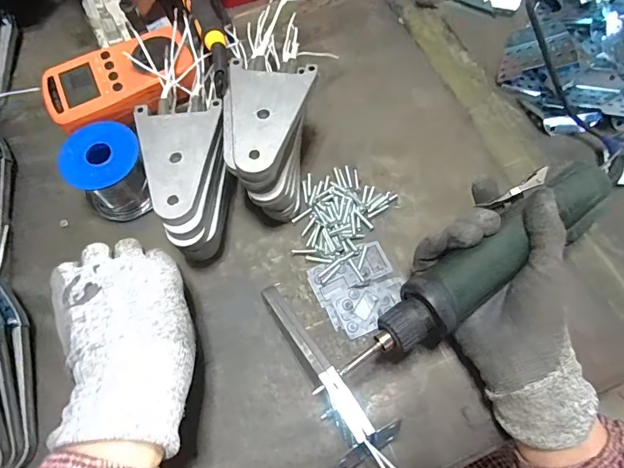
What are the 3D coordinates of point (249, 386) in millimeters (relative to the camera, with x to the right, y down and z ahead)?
(-48, 117, 333)

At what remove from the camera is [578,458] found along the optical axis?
0.287 metres

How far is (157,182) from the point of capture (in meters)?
0.316

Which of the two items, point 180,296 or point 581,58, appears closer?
point 180,296

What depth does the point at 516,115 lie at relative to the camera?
16.89 inches

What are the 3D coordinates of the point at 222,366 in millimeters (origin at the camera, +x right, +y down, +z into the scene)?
(-70, 103, 339)

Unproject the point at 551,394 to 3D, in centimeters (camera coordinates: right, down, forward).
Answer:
(15.5, 10.4, 28.0)

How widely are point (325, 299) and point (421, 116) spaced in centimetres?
20.3

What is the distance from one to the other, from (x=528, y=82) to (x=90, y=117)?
1.353ft

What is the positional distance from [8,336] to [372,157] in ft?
1.087

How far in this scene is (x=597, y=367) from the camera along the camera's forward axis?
335mm

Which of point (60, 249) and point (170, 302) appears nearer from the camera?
point (170, 302)

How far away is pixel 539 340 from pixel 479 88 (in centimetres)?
27.0

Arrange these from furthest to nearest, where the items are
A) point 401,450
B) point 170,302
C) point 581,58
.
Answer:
point 581,58, point 401,450, point 170,302

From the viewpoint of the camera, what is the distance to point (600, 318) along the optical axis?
0.347 meters

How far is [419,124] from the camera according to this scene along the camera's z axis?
418 mm

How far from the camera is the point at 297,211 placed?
387 millimetres

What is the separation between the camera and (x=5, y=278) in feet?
1.212

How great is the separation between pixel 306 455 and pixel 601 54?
0.442 m

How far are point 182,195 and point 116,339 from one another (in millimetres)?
108

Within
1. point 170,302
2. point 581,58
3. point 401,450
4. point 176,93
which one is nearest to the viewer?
point 170,302

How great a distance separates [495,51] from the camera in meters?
0.456

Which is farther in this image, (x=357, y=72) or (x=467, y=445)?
(x=357, y=72)
